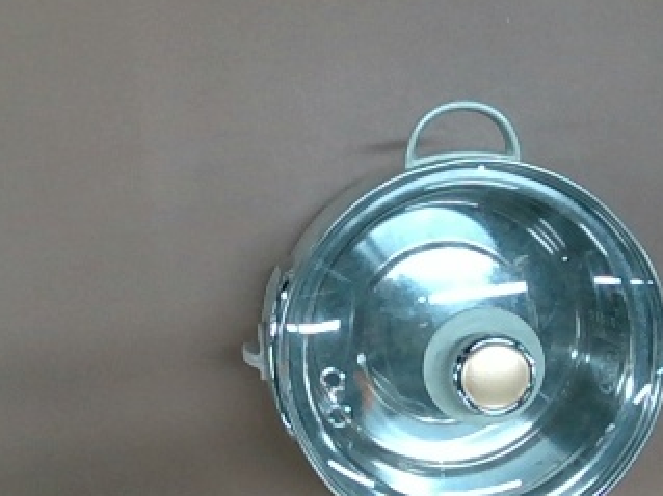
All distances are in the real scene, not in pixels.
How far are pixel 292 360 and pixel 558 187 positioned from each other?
7.68 inches

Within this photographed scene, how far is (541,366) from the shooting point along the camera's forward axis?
0.45 metres

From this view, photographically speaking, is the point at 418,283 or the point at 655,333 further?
the point at 418,283

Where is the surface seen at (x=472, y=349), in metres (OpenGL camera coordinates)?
(0.078, -0.056, -0.442)

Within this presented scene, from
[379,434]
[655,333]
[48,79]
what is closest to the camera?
[655,333]

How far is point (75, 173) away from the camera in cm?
60.4

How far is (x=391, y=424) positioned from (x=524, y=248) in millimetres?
157

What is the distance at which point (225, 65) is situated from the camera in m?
0.61

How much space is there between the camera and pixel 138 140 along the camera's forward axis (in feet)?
1.99

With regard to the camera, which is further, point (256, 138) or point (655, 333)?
point (256, 138)

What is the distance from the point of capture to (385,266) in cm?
58.3

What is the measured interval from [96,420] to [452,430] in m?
0.27

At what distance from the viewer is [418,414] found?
0.57 metres

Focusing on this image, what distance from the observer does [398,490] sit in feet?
1.66

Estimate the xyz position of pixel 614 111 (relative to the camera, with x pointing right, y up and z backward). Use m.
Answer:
(0.215, 0.104, -0.617)

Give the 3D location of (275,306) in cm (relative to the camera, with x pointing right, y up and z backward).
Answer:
(-3.6, -3.8, -51.4)

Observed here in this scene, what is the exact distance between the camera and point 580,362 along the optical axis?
553mm

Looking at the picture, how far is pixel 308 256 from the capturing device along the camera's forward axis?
1.623 ft

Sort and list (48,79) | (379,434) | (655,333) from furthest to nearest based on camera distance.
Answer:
(48,79) → (379,434) → (655,333)

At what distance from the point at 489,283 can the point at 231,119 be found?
0.742ft

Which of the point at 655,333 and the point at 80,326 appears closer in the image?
the point at 655,333

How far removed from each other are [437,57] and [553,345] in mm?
230

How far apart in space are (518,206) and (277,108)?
0.20 metres
